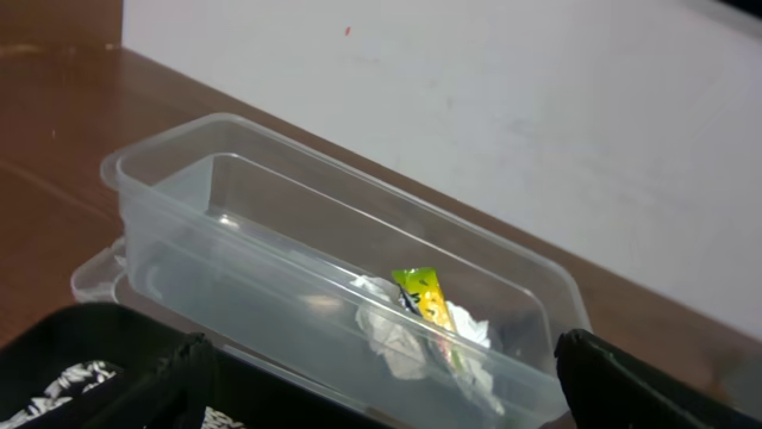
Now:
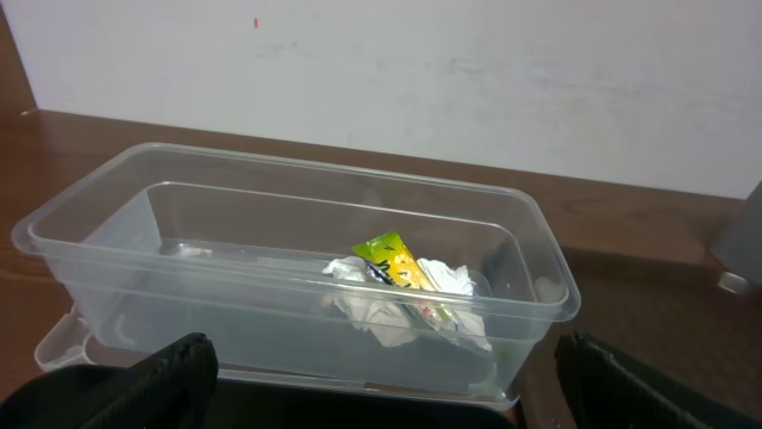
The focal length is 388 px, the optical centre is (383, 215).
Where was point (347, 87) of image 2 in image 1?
[411, 115]
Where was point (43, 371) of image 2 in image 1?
[75, 298]
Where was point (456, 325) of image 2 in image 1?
[474, 379]
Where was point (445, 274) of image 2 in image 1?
[467, 324]
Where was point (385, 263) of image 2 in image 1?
[416, 296]
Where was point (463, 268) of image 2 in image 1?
[485, 323]
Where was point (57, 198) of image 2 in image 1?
[144, 142]
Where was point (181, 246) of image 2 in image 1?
[224, 216]
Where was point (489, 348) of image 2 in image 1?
[501, 412]
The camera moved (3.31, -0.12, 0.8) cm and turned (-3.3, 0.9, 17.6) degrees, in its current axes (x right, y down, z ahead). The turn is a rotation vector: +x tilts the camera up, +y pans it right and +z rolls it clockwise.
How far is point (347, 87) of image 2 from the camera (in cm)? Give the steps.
Same point in image 1: (411, 115)
Lens distortion: small
With the camera's turn undone = (411, 115) rotated by (3.3, -0.9, -17.6) degrees = (370, 88)
Disparity in x = 370 - 347 = 23 px
Pixels from centre = 370 - 383 = -13 px
Depth = (focal length * move right - pixels from centre * move ahead) / disparity = (388 * 3.31 - (-13) * 0.8) / 23 = (1284.28 - (-10.4)) / 23 = 1294.68 / 23 = 56.3 cm
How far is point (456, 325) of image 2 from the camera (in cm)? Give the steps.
Same point in image 1: (474, 379)
Lens distortion: small
With the camera's turn undone = (474, 379) rotated by (3.3, -0.9, -17.6) degrees = (507, 320)
Disparity in x = 507 - 456 = 51 px
Pixels from centre = 507 - 383 = 124 px
Depth = (focal length * move right - pixels from centre * move ahead) / disparity = (388 * 3.31 - 124 * 0.8) / 51 = (1284.28 - 99.2) / 51 = 1185.08 / 51 = 23.2 cm
